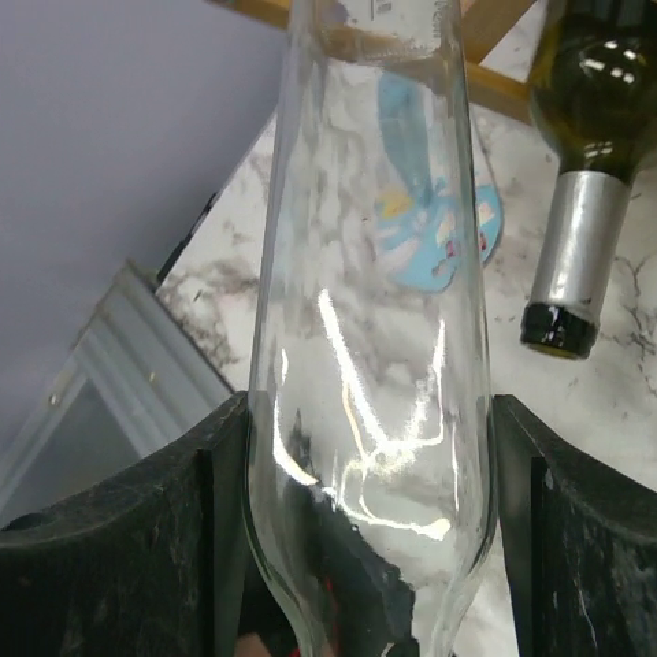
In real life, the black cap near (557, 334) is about 1.1 inches long.
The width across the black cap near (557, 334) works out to 0.7 inches.
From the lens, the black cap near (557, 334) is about 8.7 inches away.
